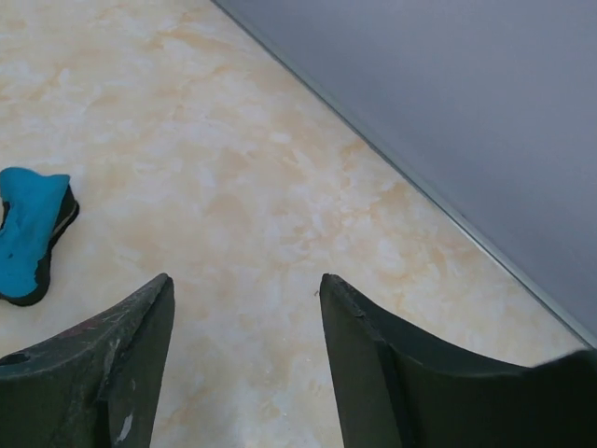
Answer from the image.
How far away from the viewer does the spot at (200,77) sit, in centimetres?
Approximately 32.8 centimetres.
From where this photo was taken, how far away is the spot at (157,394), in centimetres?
Approximately 11.8 centimetres.
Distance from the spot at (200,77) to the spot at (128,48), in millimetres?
Approximately 63 millimetres.
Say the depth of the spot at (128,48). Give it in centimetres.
Approximately 31.8 centimetres.
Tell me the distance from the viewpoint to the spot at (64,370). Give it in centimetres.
Approximately 6.2 centimetres.
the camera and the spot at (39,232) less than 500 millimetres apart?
Yes.
